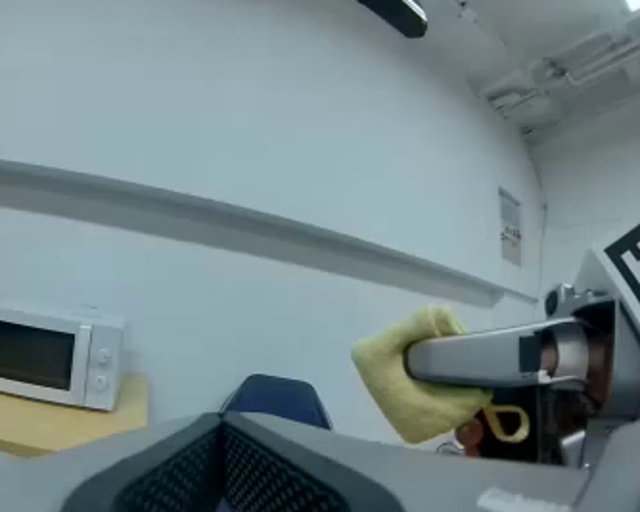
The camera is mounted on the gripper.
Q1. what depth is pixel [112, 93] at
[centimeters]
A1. 92

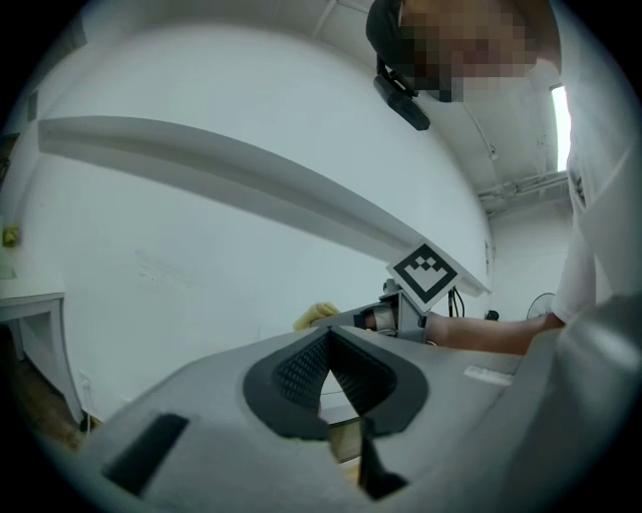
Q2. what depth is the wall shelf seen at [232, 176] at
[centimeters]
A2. 51

